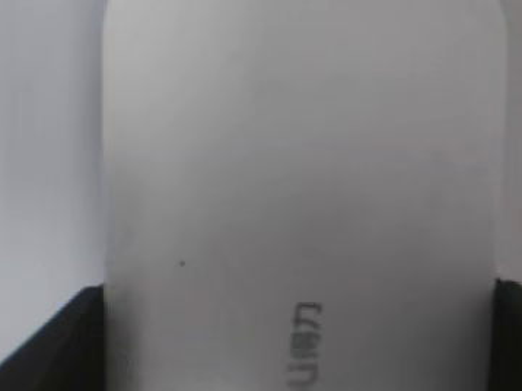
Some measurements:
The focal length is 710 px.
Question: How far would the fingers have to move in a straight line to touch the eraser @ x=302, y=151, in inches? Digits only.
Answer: 1.3

